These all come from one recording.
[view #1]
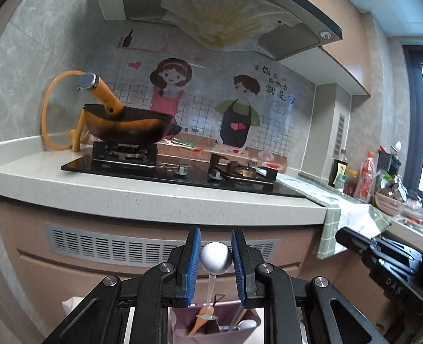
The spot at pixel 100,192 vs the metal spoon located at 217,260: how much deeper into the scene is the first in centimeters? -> 17.6
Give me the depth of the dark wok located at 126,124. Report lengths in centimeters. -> 43.1
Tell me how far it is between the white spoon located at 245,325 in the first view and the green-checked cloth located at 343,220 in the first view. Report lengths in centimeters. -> 46.6
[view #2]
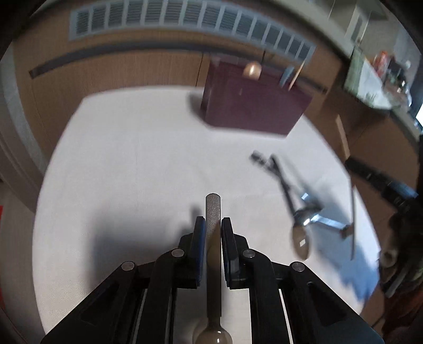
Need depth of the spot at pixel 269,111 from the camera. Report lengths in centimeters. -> 24.9
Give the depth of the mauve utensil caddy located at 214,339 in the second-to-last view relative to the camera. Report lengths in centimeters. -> 26.0
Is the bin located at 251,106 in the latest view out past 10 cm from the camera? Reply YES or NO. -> YES
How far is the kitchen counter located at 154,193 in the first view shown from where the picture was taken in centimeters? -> 31.3
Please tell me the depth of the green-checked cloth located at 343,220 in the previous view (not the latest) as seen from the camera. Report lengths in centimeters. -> 50.6
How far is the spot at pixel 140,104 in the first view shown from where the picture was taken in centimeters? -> 78.7
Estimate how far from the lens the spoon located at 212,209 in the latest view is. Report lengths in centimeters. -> 13.0
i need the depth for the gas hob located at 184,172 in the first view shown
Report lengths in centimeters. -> 47.6
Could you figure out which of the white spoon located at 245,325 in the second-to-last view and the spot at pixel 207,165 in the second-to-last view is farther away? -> spot at pixel 207,165 in the second-to-last view
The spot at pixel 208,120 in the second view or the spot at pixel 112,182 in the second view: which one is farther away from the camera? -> spot at pixel 208,120 in the second view
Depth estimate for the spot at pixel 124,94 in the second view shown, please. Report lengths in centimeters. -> 27.5
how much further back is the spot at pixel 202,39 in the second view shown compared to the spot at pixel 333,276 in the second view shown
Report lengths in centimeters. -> 9.6
